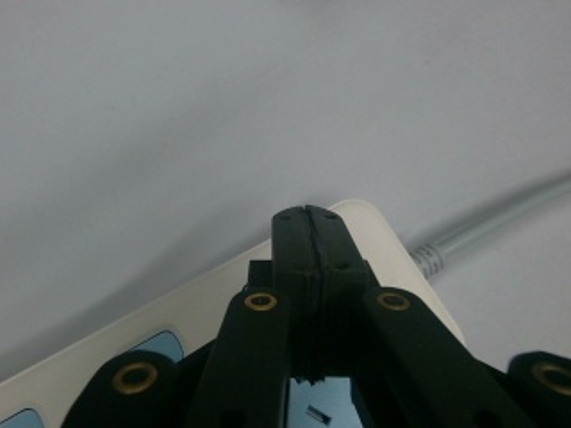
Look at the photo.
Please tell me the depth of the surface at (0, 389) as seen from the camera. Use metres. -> 0.105 m.
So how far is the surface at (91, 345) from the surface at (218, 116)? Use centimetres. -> 11.3 cm.
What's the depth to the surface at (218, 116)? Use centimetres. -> 18.2 cm.
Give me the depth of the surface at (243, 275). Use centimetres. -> 12.8 cm.
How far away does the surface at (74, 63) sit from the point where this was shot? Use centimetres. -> 17.8 cm.
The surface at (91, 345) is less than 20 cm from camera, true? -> Yep.
